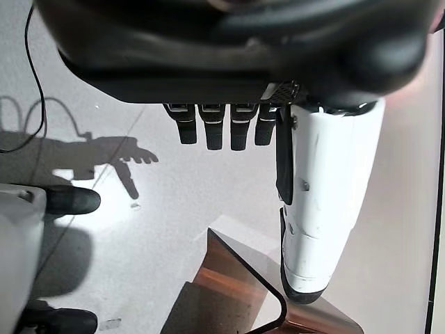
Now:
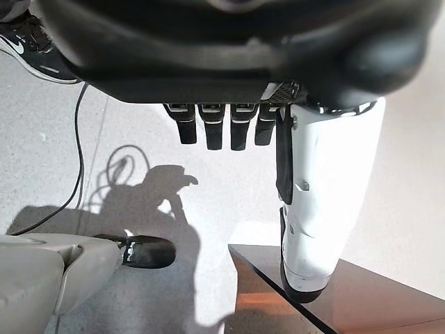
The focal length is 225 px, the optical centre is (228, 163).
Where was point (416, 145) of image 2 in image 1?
[375, 203]
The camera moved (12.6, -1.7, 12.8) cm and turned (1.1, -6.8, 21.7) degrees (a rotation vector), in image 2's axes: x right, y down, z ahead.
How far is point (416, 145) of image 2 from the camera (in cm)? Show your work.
Same point in image 1: (375, 203)
Lens distortion: small
Without the rotation = (375, 203) rotated by (-1.1, 6.8, -21.7) degrees = (422, 143)
Parallax in x = 422 - 416 = 6 px, too small to triangulate
Depth: about 70.0 cm
